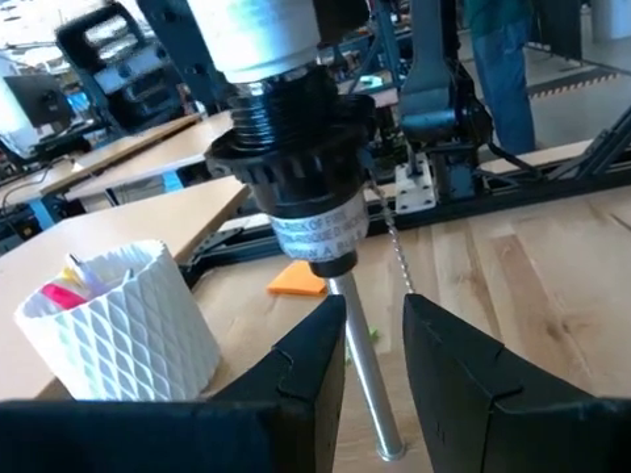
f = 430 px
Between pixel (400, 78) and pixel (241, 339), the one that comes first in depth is pixel (241, 339).
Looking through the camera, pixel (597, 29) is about 342.9 cm away.
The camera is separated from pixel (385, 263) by 47.0 cm.
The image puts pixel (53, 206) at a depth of 226.4 cm.
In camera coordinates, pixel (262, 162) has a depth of 15.6 cm.
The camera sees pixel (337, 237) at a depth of 17.4 cm.
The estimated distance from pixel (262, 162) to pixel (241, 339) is 30.7 cm.
